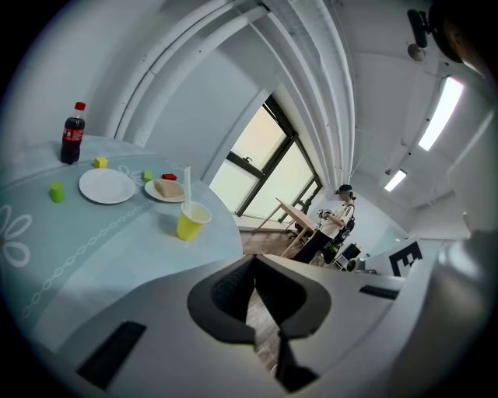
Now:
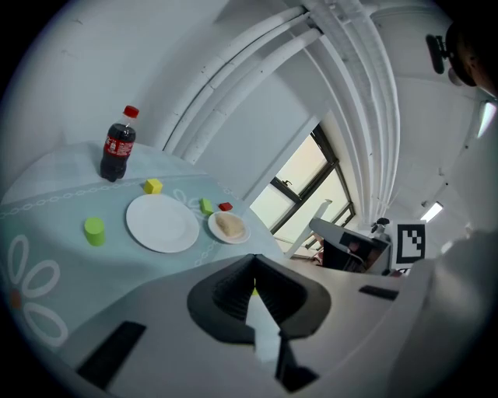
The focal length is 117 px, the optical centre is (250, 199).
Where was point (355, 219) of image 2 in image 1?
[323, 191]
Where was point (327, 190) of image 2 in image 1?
[290, 164]
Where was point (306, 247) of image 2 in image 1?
[279, 221]
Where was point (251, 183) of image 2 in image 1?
[207, 160]
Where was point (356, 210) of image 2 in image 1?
[322, 182]
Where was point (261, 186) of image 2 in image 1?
[218, 162]
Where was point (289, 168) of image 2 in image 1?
[245, 143]
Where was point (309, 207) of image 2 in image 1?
[274, 181]
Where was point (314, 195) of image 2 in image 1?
[277, 169]
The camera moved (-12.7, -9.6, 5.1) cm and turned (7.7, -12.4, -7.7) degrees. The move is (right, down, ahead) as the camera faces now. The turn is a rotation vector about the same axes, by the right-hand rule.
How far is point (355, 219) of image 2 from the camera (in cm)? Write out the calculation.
Match in image 1: (323, 191)
Lens distortion: too large to triangulate
Depth by eye ≈ 280.6 cm
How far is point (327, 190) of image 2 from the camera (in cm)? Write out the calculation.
Match in image 1: (290, 164)
Lens distortion: too large to triangulate
Depth by eye ≈ 188.1 cm
